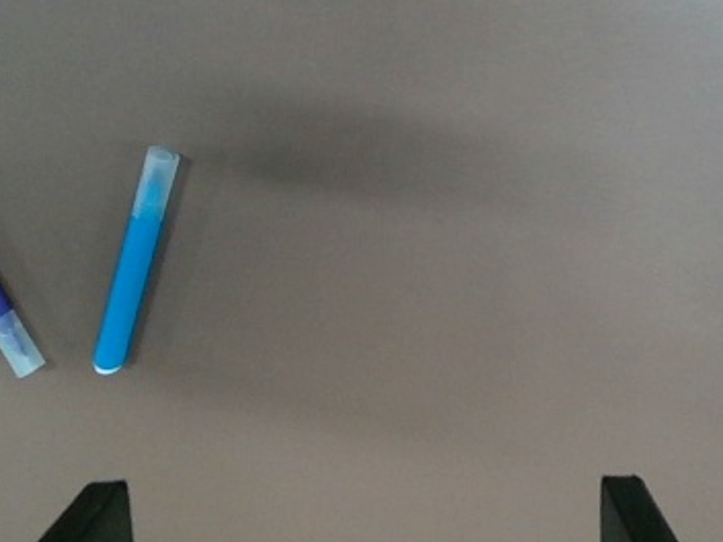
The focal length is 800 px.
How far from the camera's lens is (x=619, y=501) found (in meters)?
0.14

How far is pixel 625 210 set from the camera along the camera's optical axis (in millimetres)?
339

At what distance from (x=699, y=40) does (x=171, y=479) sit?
363 mm

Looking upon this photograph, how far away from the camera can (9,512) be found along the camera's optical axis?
518 mm

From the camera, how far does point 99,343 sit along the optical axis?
1.409ft

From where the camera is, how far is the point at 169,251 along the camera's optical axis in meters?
0.41

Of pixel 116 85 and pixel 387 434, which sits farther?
pixel 387 434

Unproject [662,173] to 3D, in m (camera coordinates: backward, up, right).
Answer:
(-0.328, 0.042, 0.128)

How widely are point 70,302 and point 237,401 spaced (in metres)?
0.10

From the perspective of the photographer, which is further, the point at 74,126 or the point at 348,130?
the point at 74,126

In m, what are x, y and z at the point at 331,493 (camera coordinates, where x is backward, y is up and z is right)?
(-0.447, -0.121, -0.015)

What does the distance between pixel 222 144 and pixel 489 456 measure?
0.20 meters

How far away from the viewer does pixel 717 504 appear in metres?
0.39

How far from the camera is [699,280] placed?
344 mm

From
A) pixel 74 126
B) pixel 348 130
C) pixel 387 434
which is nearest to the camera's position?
pixel 348 130

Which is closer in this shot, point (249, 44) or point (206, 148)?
point (249, 44)

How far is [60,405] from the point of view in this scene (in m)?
0.47

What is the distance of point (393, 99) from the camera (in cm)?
34.5

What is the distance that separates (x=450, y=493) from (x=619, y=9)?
25.9 centimetres

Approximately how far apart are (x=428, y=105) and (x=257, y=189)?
9.3 cm

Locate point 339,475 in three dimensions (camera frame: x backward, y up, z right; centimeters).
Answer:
(-44.0, -10.9, -1.1)

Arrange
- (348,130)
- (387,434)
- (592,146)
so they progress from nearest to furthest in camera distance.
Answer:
1. (592,146)
2. (348,130)
3. (387,434)

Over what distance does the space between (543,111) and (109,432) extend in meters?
0.30
